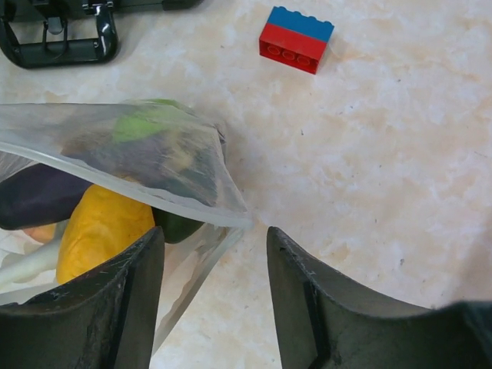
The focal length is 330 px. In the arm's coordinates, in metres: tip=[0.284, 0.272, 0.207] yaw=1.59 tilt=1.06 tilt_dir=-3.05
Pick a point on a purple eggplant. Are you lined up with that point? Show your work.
Purple eggplant: pixel (33, 200)
Where the gripper would land if it went straight down: (241, 243)
Gap right in the image ≈ -0.151 m
Gap up in the image ≈ 0.029 m
Image right, in the arm's axes = (cos(yaw), sin(yaw)) = (cos(1.59), sin(1.59)) = (-0.019, 1.000)
Image up, in the arm's axes = (-sin(yaw), cos(yaw)) = (-1.000, -0.019)
Move = gap right × image right + gap up × image up = -0.151 × (-0.019, 1.000) + 0.029 × (-1.000, -0.019) = (-0.026, -0.152) m
Goal = tip + move = (0.284, 0.272) + (-0.026, -0.152) = (0.258, 0.120) m
Length of the move = √((-0.026)² + (-0.152)²) = 0.154 m
Lined up (within 0.02 m)? 0.154 ≥ 0.02, so no
